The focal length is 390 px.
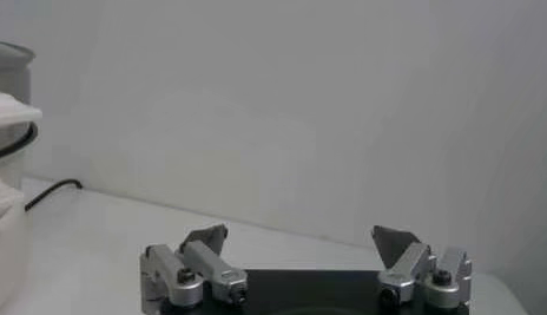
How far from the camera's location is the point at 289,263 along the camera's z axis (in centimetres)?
48.5

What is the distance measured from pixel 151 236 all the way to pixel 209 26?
0.286 meters

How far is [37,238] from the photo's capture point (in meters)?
0.463

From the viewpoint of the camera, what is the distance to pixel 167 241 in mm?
497

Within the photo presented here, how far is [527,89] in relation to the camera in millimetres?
459

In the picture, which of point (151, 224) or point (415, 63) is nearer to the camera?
point (415, 63)

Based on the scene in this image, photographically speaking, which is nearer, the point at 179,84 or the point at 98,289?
the point at 98,289

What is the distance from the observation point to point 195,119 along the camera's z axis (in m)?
0.549

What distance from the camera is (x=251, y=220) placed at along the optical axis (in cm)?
57.2

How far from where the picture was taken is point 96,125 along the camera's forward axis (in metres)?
0.579

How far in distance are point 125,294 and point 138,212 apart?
0.185 m

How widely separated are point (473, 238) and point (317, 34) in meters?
0.345

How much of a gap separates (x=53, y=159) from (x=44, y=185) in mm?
42

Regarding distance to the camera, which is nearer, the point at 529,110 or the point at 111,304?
the point at 111,304

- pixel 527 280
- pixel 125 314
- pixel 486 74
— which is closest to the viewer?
pixel 125 314

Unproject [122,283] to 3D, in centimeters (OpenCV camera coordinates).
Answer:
(-15.7, 13.0, 40.7)

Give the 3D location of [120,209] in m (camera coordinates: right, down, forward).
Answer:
(-0.219, 0.074, 0.562)

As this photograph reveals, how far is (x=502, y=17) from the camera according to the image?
1.460 ft

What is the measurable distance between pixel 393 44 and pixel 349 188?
7.81 inches

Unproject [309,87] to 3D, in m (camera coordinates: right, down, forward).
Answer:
(0.048, -0.093, 0.509)

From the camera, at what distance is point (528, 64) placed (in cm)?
45.2

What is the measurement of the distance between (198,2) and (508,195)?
481 mm

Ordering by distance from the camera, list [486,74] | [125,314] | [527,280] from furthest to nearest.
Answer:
[527,280] > [486,74] > [125,314]
